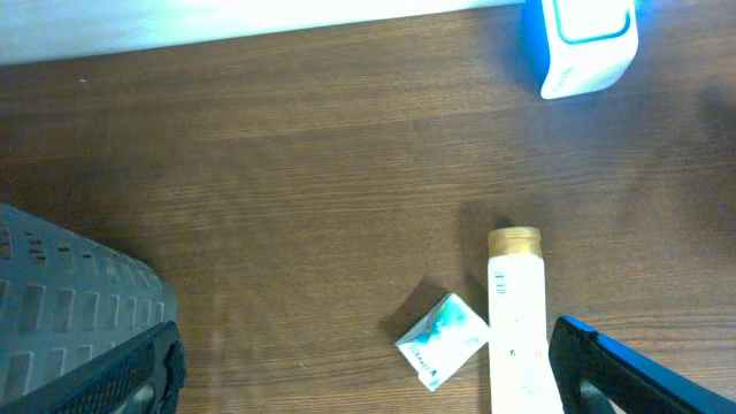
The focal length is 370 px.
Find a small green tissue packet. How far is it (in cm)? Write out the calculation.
Location: (449, 335)
Opposite edges: (414, 368), (472, 312)
Size in the image = √((472 - 414)² + (368 - 312)²) = 81 px
Actual size ≈ 7.3 cm
Depth = focal length × actual size / size in the image = 370 × 7.3 / 81 = 33.3 cm
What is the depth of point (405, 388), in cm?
35.5
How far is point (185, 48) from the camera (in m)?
0.489
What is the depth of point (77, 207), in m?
0.434
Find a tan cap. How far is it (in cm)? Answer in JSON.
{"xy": [514, 240], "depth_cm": 35.1}
